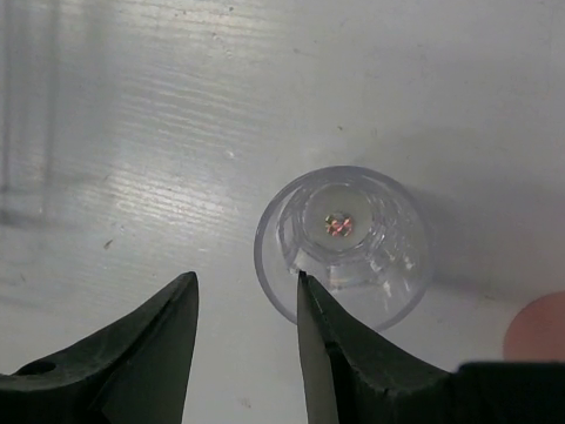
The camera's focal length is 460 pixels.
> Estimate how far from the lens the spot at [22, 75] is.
0.232 metres.
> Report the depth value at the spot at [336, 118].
0.223 metres.
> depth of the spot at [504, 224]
0.226 metres.
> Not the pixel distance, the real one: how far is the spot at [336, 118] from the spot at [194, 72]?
0.072 metres.
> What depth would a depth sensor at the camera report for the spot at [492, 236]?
0.227 metres.
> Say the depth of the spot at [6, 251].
0.254 metres.
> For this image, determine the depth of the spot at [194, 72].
0.224 metres.
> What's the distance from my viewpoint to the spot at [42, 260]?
0.253 metres.
